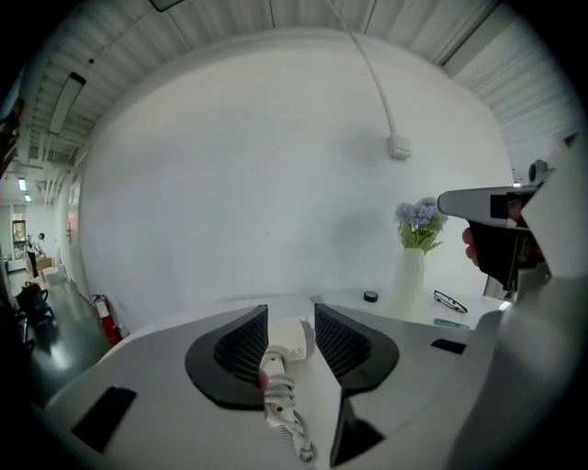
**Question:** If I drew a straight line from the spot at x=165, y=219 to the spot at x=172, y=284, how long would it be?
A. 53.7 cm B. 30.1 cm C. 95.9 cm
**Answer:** B

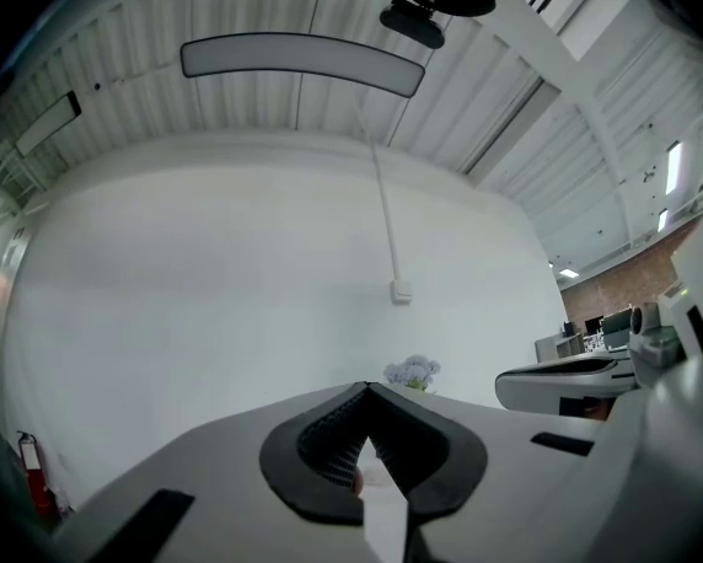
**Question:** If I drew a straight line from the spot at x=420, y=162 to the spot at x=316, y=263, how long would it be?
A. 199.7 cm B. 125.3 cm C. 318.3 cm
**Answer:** B

